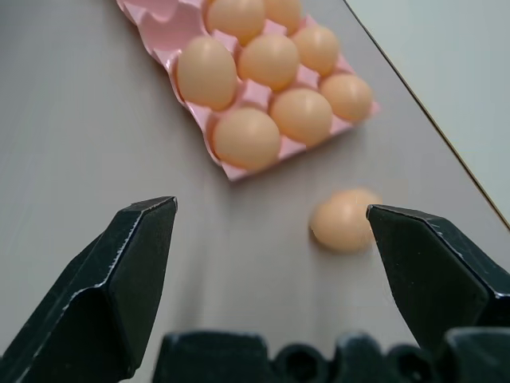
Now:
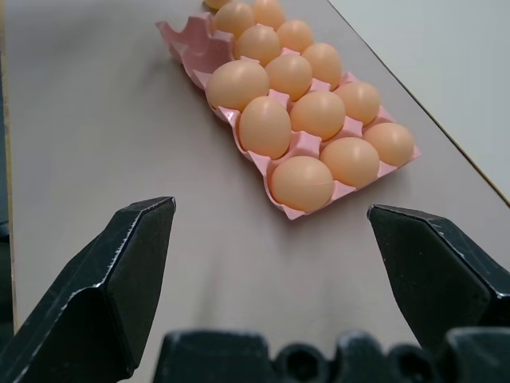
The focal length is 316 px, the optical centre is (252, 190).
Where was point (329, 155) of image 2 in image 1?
[279, 108]
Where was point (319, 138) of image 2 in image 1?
[269, 88]
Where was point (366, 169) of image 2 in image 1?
[319, 125]
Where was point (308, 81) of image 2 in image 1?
[260, 23]
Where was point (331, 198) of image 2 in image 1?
[278, 156]
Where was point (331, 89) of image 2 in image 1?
[286, 34]
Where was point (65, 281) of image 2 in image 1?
on the gripper
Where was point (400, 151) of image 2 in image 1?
[358, 107]
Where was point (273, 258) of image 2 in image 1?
[214, 221]
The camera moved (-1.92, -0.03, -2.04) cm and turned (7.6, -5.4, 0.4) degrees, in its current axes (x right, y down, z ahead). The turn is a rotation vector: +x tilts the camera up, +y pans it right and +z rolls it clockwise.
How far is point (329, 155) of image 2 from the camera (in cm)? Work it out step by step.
Same point in image 1: (279, 108)
Lens distortion: small
Corrected for the turn = (279, 108) rotated by (-7.6, 5.4, -0.4) degrees = (308, 151)
Shift in x = 308 - 329 = -21 px
Pixels from centre = 308 - 252 = 56 px
Depth = (focal length * move right - pixels from centre * move ahead) / shift = (316 * (-1.92) - 56 * (-2.04)) / (-21) = (-606.72 - (-114.24)) / (-21) = -492.48 / (-21) = 23.5 cm
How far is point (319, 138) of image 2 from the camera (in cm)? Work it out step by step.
Same point in image 1: (269, 88)
Lens distortion: small
Corrected for the turn = (269, 88) rotated by (-7.6, 5.4, -0.4) degrees = (298, 132)
Shift in x = 298 - 319 = -21 px
Pixels from centre = 298 - 252 = 46 px
Depth = (focal length * move right - pixels from centre * move ahead) / shift = (316 * (-1.92) - 46 * (-2.04)) / (-21) = (-606.72 - (-93.84)) / (-21) = -512.88 / (-21) = 24.4 cm
